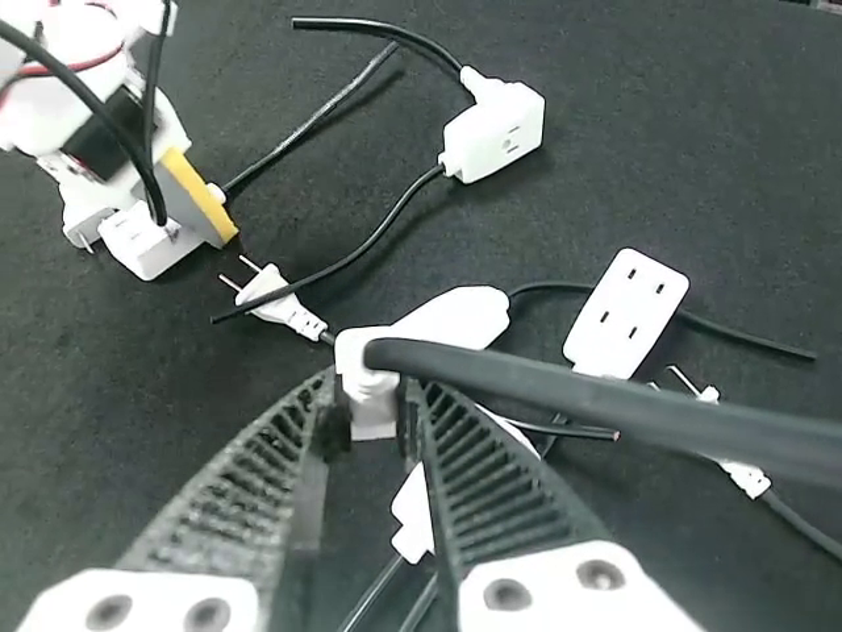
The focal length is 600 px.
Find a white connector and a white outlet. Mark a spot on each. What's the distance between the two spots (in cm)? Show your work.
White connector: pixel (497, 131), depth ≈ 28.1 cm
White outlet: pixel (633, 303), depth ≈ 23.3 cm
Offset in the image plane ≈ 9.3 cm
Depth offset = 28.1 − 23.3 = 4.8 cm
Straight-line distance = √(offset in the image plane² + depth offset²) = √(9.3² + 4.8²) = 10.5 cm
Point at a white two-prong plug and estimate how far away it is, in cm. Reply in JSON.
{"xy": [287, 312], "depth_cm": 25.7}
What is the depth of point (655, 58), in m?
0.329
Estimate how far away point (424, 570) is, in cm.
21.0
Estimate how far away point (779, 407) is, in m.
0.229
